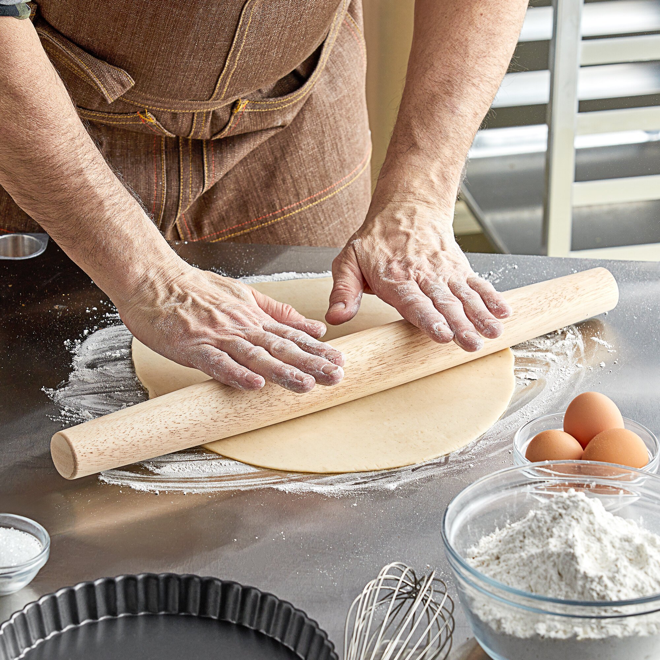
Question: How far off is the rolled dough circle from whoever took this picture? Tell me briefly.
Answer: Depth: 1.076 m.

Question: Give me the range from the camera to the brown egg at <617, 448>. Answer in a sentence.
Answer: Its depth is about 0.901 m.

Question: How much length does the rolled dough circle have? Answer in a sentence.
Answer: I'd guess 0.331 m.

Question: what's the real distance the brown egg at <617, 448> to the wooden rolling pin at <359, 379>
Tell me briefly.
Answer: About 0.267 m, straight-line.

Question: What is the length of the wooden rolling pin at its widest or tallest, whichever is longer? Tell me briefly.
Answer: 0.535 m end to end.

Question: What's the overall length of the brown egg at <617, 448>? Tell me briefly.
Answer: Somewhere around 0.048 m.

